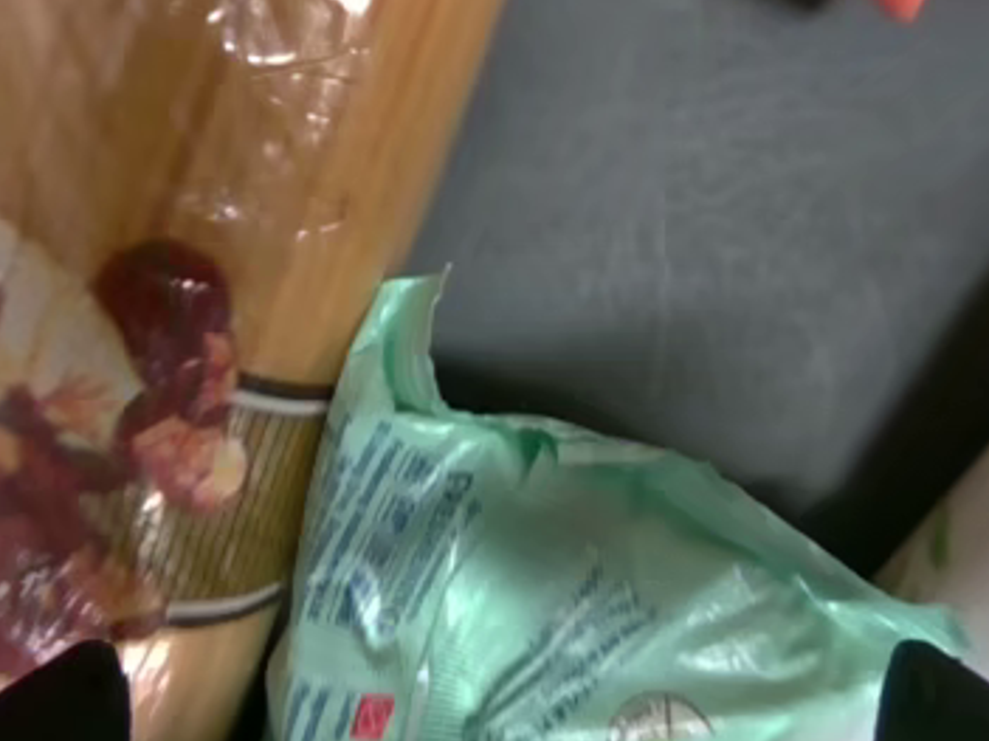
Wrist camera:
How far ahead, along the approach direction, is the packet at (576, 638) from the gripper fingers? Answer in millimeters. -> 12 mm
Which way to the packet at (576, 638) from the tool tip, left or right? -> right
